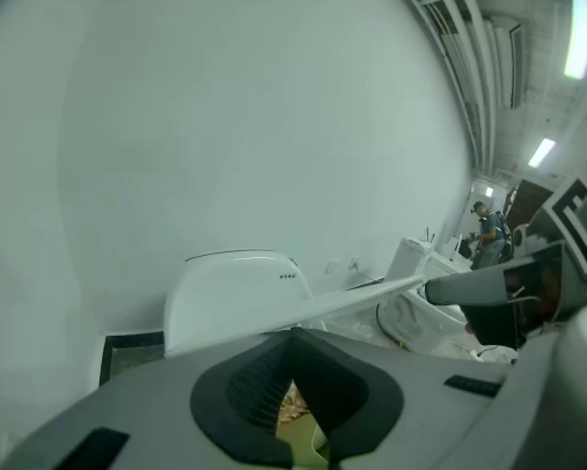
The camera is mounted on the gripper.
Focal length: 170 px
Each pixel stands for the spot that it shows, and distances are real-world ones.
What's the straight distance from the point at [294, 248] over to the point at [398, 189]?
~949mm

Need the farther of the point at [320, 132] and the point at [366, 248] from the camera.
The point at [366, 248]

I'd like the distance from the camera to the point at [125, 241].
~437mm

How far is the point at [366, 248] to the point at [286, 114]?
~1007mm

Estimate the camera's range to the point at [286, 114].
~587mm

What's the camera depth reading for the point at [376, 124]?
~843mm

